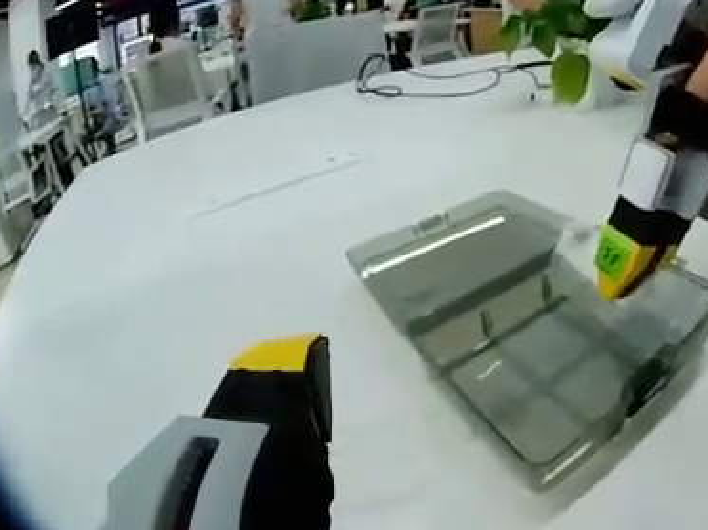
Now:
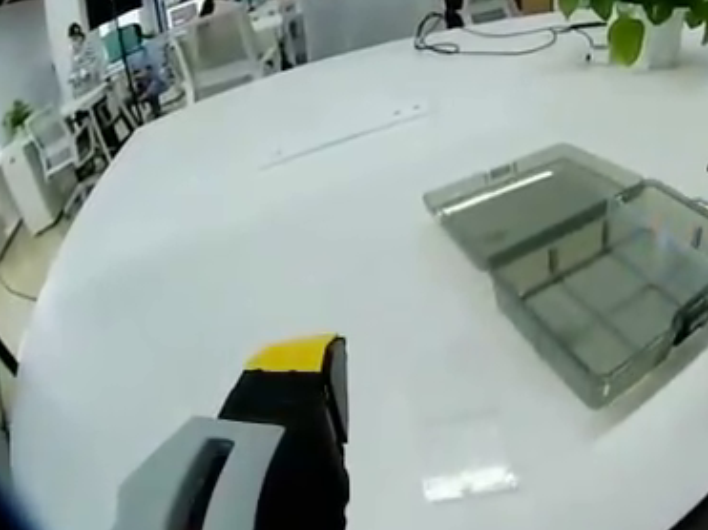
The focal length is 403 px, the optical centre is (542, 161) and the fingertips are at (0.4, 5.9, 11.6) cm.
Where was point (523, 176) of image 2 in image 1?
[455, 228]
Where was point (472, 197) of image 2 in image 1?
[401, 253]
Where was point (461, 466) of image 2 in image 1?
out of view
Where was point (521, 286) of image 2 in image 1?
[445, 357]
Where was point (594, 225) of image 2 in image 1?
[533, 281]
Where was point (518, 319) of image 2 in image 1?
[444, 393]
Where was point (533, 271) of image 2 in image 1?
[460, 338]
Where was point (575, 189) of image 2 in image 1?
[514, 240]
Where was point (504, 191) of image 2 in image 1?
[434, 245]
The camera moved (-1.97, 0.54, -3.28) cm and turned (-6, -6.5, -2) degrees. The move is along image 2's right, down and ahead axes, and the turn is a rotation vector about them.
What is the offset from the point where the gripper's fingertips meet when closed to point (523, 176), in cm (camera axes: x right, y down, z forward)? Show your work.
In image 1: (455, 228)
Lens distortion: too large to triangulate
Depth by eye ≈ 37.3 cm
Right of the camera = (x - centre x) · depth / focal length = (523 - 542) · 37.3 / 403 = -1.8 cm
Down from the camera = (y - centre y) · depth / focal length = (176 - 161) · 37.3 / 403 = 1.4 cm
From the fingertips = (right, down, depth) - fingertips = (-1.8, 1.4, 37.3) - (0.4, 5.9, 11.6) = (-2.2, -4.5, 25.7) cm
Between the fingers? no
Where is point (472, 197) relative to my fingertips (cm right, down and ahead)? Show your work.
In image 1: (401, 253)
Lens distortion: too large to triangulate
Depth by eye ≈ 34.7 cm
Right of the camera = (x - centre x) · depth / focal length = (472 - 542) · 34.7 / 403 = -6.0 cm
Down from the camera = (y - centre y) · depth / focal length = (197 - 161) · 34.7 / 403 = 3.1 cm
From the fingertips = (right, down, depth) - fingertips = (-6.0, 3.1, 34.7) - (0.4, 5.9, 11.6) = (-6.4, -2.8, 23.1) cm
Between the fingers? no
